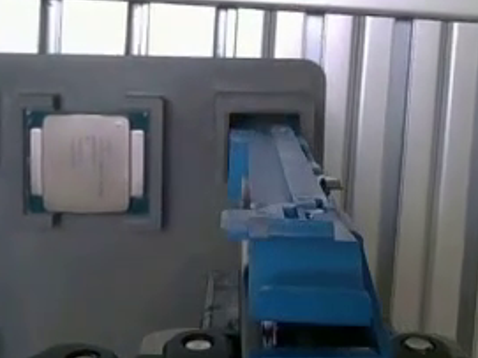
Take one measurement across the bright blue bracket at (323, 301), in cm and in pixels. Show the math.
True span: about 2.2 cm
Edges: (245, 312), (374, 294)
Span in the image = sqrt((374 - 245)^2 + (312 - 294)^2) = 130 px
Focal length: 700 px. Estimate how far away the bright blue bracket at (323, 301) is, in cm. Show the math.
Depth = focal length * true span / span in the image = 700 * 2.2 / 130 = 11.8 cm
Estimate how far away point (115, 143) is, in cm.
29.3
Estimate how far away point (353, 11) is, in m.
0.314
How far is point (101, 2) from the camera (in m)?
0.311
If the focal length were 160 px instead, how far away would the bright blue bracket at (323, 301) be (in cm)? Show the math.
Depth = focal length * true span / span in the image = 160 * 2.2 / 130 = 2.7 cm
